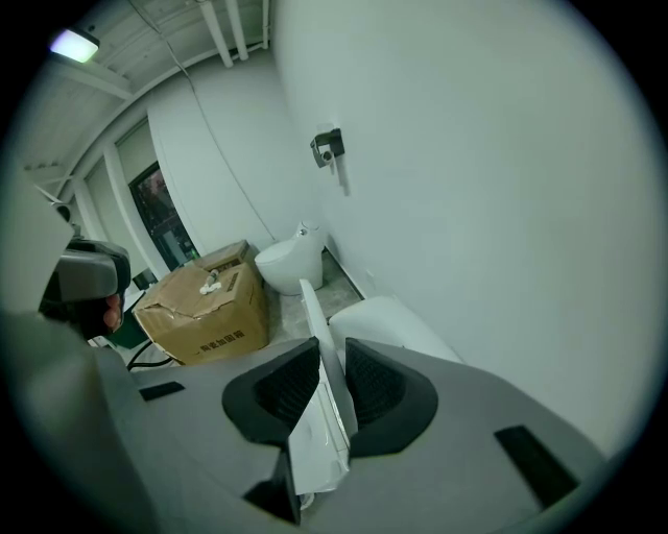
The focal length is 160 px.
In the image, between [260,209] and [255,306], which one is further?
[260,209]

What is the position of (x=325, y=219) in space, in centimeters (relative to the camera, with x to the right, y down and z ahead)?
(-8.6, -45.4, 154.4)

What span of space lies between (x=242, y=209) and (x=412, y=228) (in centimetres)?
177.4

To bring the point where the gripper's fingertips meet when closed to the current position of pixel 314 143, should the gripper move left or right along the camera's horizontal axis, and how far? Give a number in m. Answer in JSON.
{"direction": "left", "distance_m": 0.077}

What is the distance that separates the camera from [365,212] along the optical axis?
65.3 cm

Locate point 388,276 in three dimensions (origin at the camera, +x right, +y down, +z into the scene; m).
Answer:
(0.238, 0.053, 0.657)

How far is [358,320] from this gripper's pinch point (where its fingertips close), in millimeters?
240

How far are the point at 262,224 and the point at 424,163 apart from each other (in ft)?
5.832

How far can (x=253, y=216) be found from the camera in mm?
1637

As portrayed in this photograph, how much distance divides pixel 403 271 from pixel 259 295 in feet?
3.877

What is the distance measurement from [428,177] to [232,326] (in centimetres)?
117.9

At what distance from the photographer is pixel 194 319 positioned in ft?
2.433

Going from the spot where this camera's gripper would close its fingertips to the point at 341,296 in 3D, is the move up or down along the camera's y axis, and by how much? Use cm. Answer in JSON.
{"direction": "down", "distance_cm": 22.2}

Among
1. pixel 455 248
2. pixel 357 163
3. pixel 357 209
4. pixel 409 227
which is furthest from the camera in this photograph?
pixel 357 209

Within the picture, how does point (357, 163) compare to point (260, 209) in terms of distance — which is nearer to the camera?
point (357, 163)

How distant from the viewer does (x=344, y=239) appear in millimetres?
1128

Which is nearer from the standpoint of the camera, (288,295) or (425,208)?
(425,208)

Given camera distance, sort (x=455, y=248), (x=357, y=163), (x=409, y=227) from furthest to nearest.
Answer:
1. (x=357, y=163)
2. (x=409, y=227)
3. (x=455, y=248)

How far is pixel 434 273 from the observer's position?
1.242 ft

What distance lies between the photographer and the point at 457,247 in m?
0.282

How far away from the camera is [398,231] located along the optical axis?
0.478 m

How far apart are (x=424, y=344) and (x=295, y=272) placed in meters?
1.168

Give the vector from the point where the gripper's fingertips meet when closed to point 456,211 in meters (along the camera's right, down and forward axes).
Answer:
(0.249, -0.158, 0.148)

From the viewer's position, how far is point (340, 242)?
1.275 metres

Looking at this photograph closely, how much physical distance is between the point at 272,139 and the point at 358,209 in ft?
4.670

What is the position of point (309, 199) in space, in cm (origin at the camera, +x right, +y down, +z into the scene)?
(-27.9, -74.9, 172.7)

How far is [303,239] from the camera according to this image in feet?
3.905
